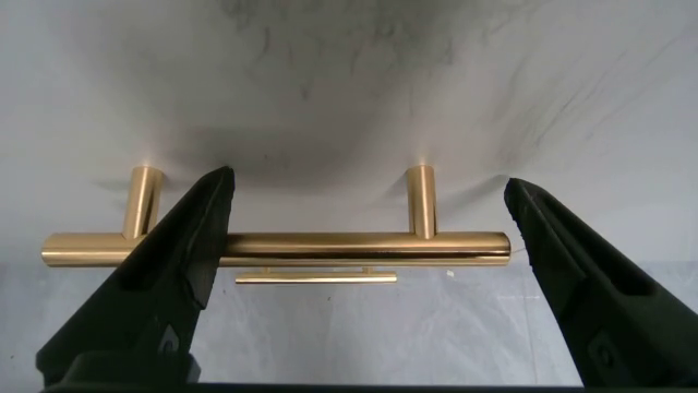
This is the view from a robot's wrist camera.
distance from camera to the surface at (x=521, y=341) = 51 centimetres
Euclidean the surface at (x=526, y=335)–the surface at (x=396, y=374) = 20 centimetres
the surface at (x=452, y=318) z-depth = 52 centimetres
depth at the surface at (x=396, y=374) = 49 centimetres
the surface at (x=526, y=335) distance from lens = 52 centimetres
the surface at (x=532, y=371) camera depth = 50 centimetres
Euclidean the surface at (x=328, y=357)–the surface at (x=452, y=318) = 18 centimetres
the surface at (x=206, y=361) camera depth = 48 centimetres
